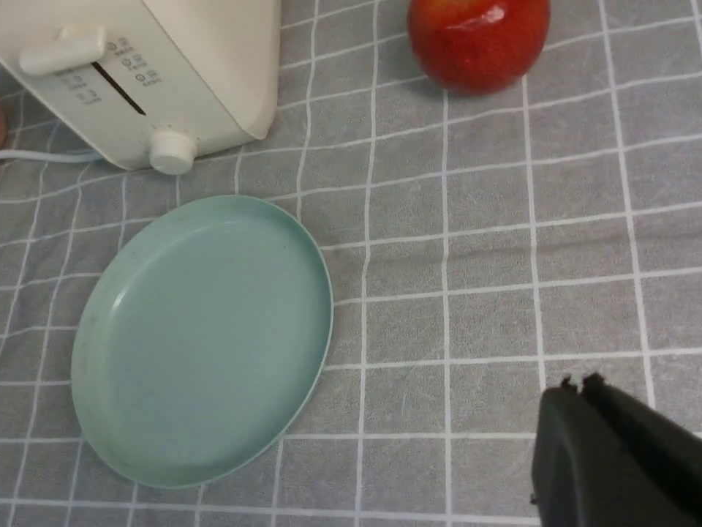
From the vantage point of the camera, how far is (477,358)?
0.36 meters

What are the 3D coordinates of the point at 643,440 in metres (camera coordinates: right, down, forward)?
(0.040, 0.024, 0.093)

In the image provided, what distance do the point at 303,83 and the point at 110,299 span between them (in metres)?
0.21

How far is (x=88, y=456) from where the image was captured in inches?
16.74

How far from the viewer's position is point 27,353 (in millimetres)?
478

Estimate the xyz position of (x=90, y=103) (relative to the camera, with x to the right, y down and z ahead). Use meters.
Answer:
(-0.163, -0.100, 0.412)

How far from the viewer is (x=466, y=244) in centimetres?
39.2

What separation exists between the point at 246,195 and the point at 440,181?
138 mm

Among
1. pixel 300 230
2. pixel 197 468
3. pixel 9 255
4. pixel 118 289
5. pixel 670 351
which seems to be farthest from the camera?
pixel 9 255

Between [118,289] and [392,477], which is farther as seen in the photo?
[118,289]

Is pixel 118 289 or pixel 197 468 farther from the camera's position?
pixel 118 289

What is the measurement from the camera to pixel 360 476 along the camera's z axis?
0.36 meters

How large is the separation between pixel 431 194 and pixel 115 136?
0.704 feet

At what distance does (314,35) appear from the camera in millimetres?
505

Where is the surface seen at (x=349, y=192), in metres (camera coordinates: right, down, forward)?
(-0.001, -0.046, 0.433)

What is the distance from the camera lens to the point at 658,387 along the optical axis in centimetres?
32.3

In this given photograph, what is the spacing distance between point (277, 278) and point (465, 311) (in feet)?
0.41

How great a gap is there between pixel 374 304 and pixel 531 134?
0.14m

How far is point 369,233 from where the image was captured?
0.41 metres

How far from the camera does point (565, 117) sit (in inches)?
15.76

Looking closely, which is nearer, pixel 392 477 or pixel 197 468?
pixel 392 477

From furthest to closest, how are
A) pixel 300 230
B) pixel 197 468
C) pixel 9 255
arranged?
pixel 9 255, pixel 300 230, pixel 197 468

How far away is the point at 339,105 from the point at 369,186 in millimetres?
74
